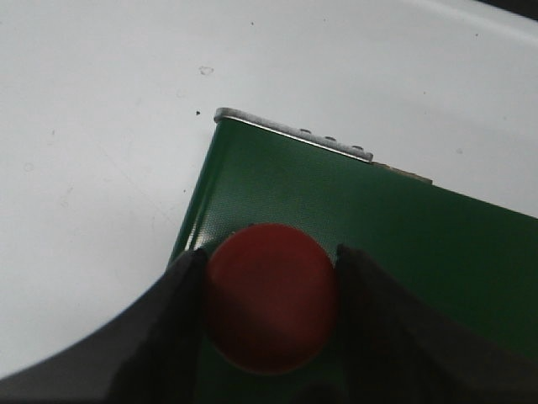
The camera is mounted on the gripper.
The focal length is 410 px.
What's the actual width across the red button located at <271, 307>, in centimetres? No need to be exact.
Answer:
3 centimetres
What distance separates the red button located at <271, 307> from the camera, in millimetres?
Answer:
102 millimetres
